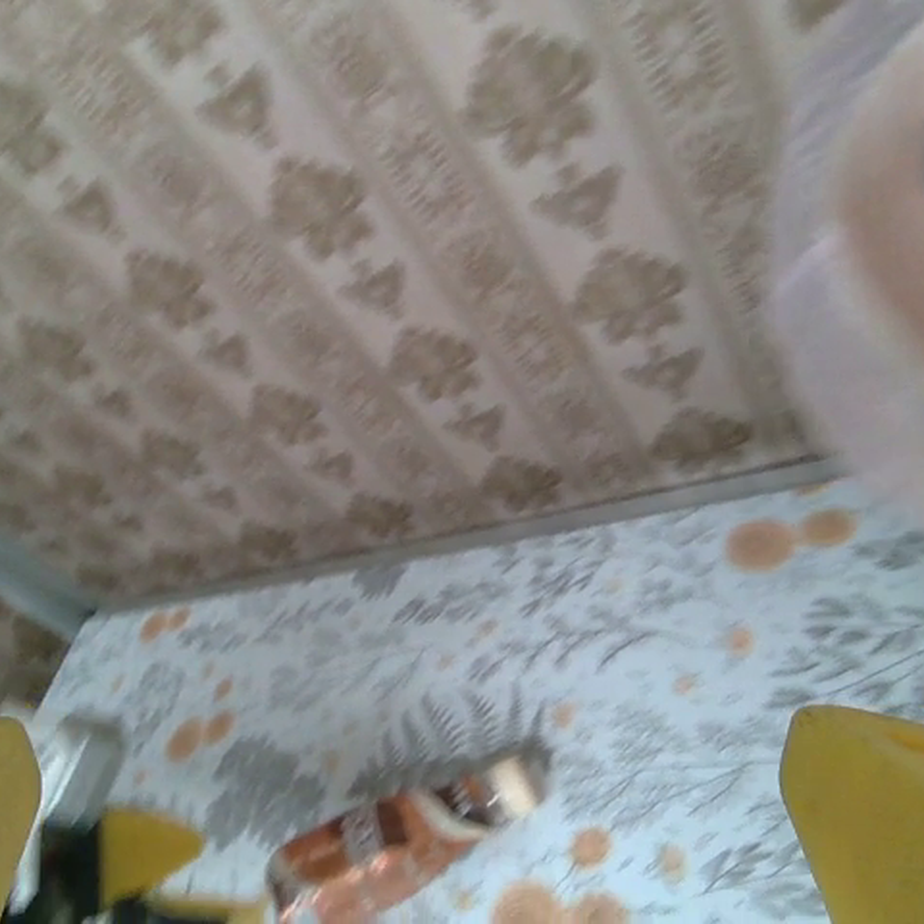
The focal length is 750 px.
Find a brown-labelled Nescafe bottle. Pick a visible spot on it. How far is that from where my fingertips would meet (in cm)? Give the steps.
Where the fingertips would meet: pixel (409, 747), depth ≈ 9.3 cm
Brown-labelled Nescafe bottle: pixel (376, 855), depth ≈ 42.5 cm
Ahead = object depth - fingertip depth = 42.5 - 9.3 = 33.2 cm
Right of the fingertips ≈ -1.5 cm
Down from the fingertips ≈ 18.9 cm
Straight-line distance = √(ahead² + right² + down²) = √(33.2² + (-1.5)² + 18.9²) = 38.2 cm
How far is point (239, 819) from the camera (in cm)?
57.0
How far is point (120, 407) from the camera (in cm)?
64.1
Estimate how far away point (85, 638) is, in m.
0.88
